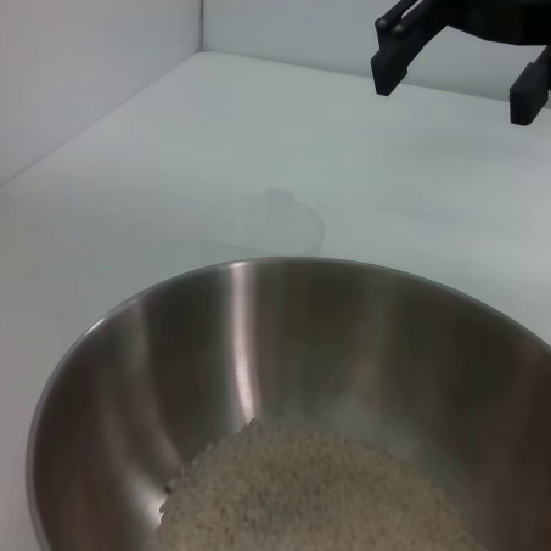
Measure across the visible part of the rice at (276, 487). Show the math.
True span ≈ 12.6 cm
Endpoints: (168, 487), (436, 487)
Span in pixels = 436 - 168 = 268 px
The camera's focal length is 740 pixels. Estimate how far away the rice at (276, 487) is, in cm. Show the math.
Distance = focal length · true span / span in pixels = 740 · 12.6 / 268 = 34.8 cm
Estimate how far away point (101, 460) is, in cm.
31.8
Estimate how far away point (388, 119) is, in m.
0.719
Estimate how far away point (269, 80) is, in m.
0.794
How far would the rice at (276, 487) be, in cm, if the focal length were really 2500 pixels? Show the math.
Distance = focal length · true span / span in pixels = 2500 · 12.6 / 268 = 117.5 cm
